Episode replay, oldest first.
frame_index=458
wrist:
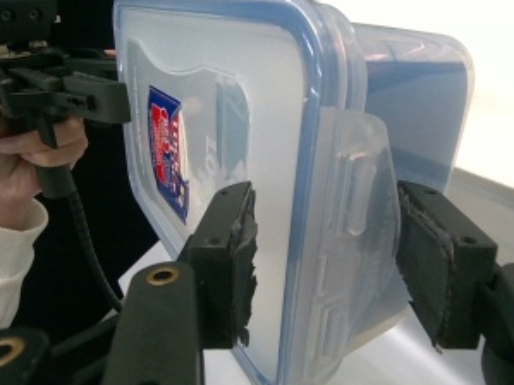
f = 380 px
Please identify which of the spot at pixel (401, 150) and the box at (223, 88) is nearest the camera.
The spot at pixel (401, 150).
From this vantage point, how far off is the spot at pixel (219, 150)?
144 mm.
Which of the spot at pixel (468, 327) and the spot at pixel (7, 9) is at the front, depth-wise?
The spot at pixel (468, 327).
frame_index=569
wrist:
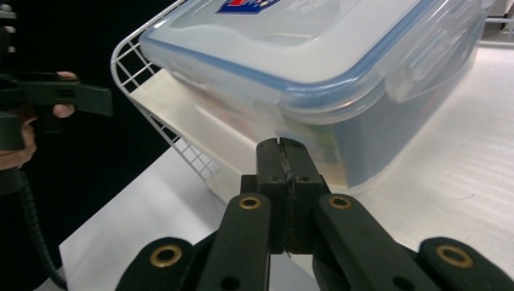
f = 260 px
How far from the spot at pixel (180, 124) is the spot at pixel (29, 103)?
136 mm.
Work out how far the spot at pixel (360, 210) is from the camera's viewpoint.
69 mm.
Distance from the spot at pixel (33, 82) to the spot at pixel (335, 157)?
261 mm.
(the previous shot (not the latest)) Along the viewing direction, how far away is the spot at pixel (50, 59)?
273 mm.
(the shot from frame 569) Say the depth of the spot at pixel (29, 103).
232 mm.
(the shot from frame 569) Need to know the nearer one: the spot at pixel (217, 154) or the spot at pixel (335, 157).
The spot at pixel (335, 157).
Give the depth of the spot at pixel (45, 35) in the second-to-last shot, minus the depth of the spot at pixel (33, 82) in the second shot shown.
58 mm.
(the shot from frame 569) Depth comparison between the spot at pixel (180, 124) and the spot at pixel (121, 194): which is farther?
The spot at pixel (121, 194).
